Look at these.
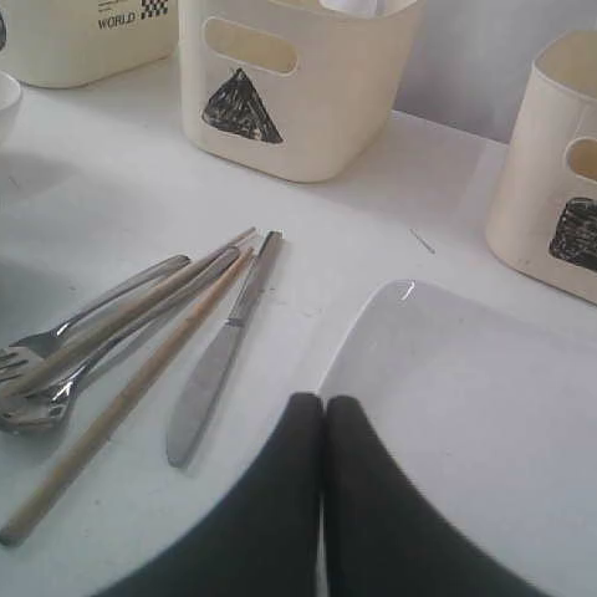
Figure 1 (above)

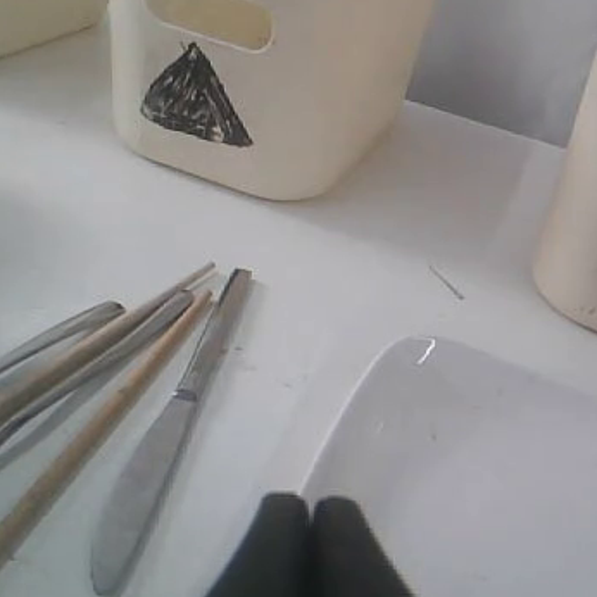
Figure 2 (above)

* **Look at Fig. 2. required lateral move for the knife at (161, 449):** Left.
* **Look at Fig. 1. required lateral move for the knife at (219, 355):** Left.
